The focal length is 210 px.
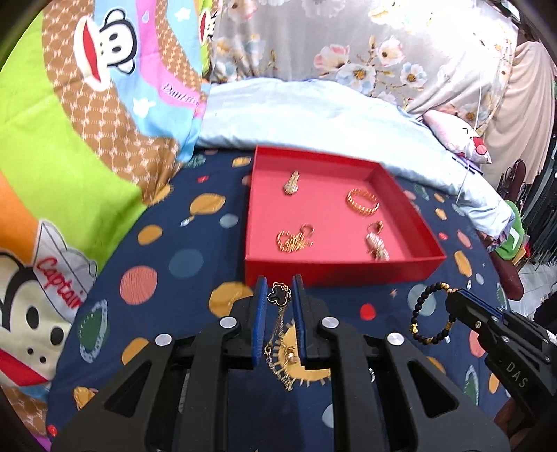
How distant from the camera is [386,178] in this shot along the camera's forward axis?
1.153 ft

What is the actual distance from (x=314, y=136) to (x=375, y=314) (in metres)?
0.40

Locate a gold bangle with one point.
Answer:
[362,202]

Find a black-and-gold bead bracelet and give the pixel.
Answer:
(416, 309)

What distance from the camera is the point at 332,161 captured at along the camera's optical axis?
1.232ft

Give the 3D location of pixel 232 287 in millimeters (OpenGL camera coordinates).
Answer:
(-48, -63, -212)

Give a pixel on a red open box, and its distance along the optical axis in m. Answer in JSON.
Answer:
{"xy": [341, 275], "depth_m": 0.205}

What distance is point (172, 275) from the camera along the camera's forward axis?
0.687ft

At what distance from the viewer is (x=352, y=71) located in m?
0.88

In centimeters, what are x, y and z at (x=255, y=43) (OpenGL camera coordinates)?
(-12.0, 93.4, -79.4)

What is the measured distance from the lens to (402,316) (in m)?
0.20

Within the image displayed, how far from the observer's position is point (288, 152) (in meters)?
0.36

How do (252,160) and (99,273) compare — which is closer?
(99,273)

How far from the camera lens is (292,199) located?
0.33 meters

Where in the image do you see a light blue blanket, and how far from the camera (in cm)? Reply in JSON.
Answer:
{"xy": [313, 115], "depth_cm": 59.7}

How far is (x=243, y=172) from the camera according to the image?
37.6cm

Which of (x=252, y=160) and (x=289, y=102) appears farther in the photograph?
(x=289, y=102)

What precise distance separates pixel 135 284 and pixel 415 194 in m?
0.54

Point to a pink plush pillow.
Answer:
(460, 136)

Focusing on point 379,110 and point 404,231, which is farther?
point 379,110

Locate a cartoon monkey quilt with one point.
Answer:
[70,139]

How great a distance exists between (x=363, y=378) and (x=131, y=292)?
0.761ft
